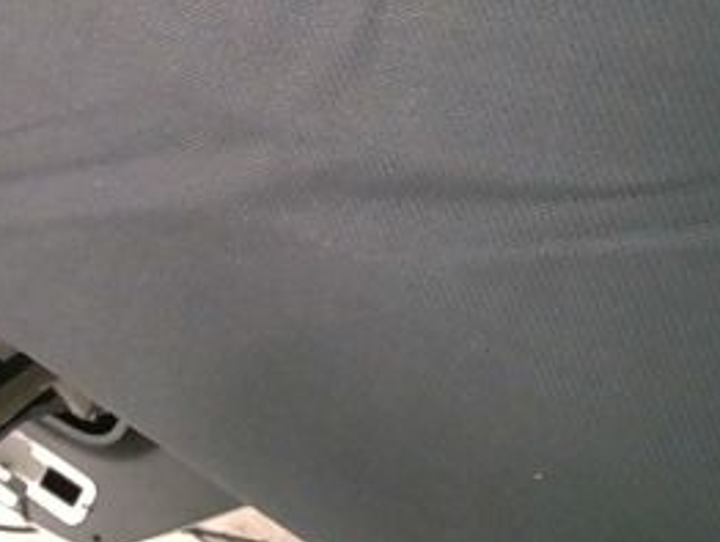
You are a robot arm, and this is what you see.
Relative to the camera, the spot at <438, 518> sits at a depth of 18.2 centimeters.
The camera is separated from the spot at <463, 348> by 16.9 centimeters.
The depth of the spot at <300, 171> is 16.3 centimeters.
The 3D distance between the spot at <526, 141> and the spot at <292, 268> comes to 4.1 centimeters.
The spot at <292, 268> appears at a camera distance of 17.0 centimeters.
